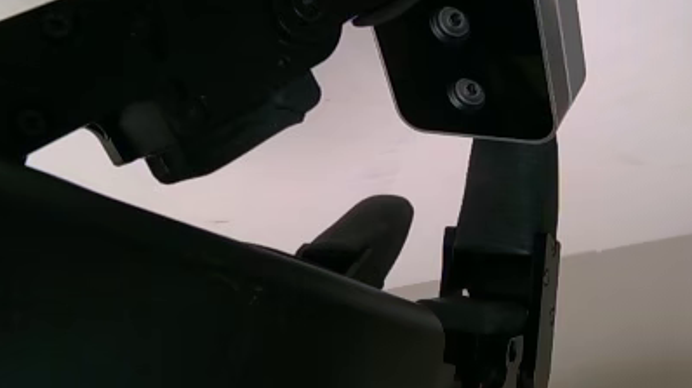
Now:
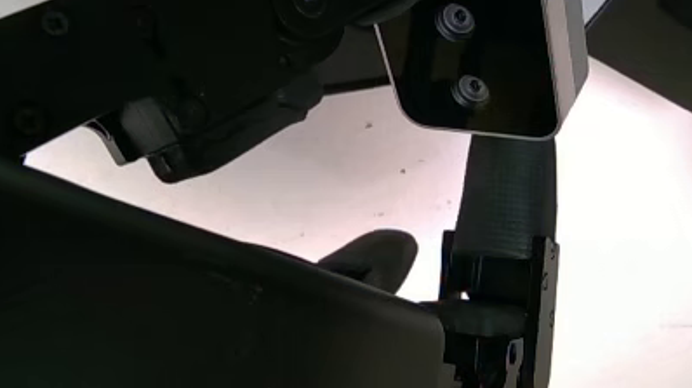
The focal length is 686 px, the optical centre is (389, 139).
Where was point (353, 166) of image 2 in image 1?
out of view
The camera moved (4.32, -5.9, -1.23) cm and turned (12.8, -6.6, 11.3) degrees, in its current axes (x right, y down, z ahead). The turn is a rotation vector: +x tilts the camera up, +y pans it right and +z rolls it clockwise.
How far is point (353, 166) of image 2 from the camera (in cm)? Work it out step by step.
Match in image 1: out of view, so can't triangulate
Depth by eye ≈ 28.8 cm
